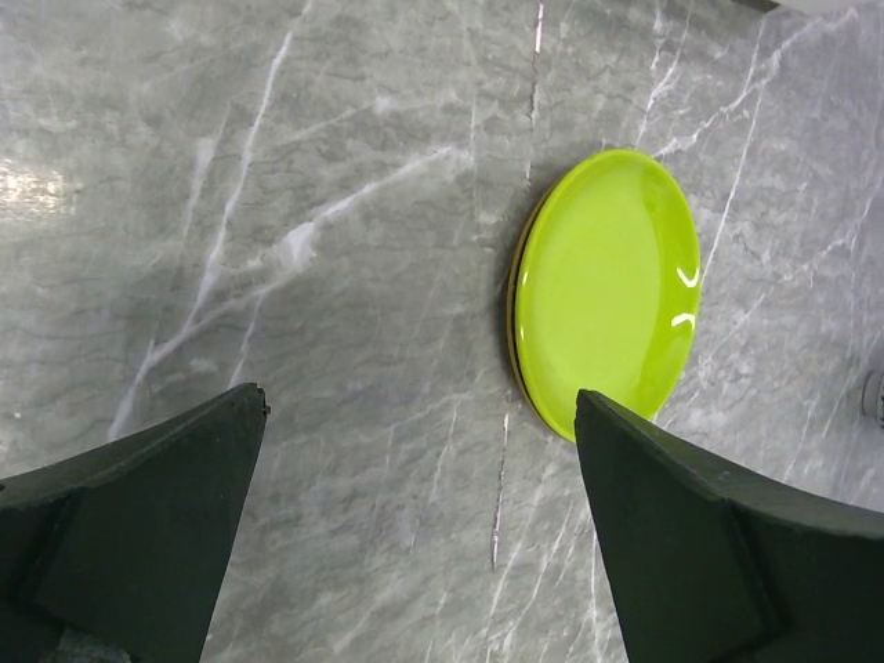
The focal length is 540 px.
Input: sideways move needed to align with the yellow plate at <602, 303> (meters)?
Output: Right by 0.092 m
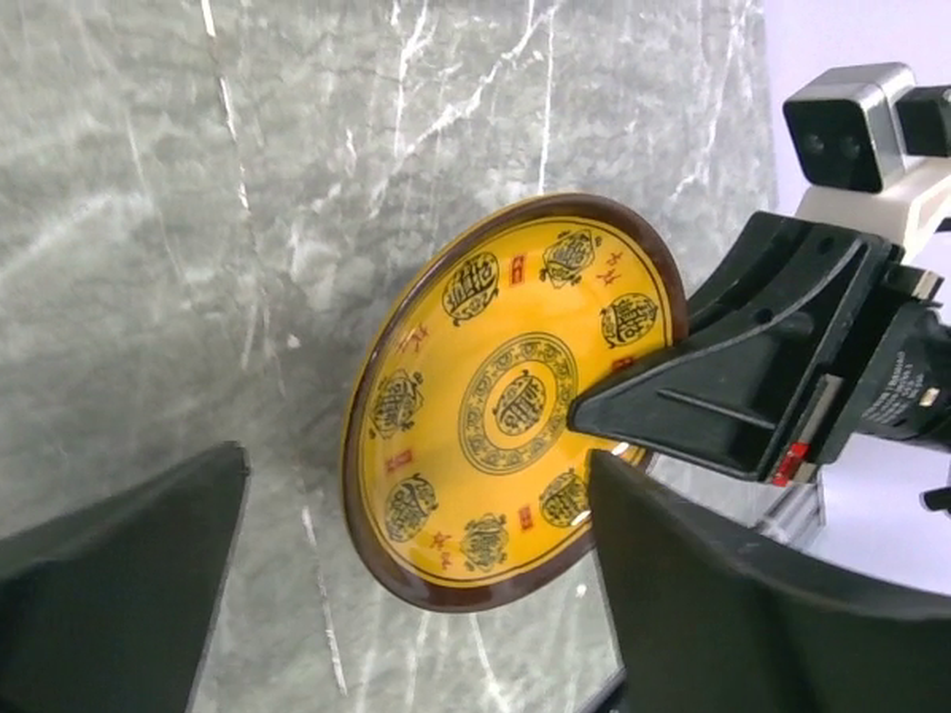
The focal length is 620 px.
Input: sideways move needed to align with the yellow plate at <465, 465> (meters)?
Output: Right by 0.014 m
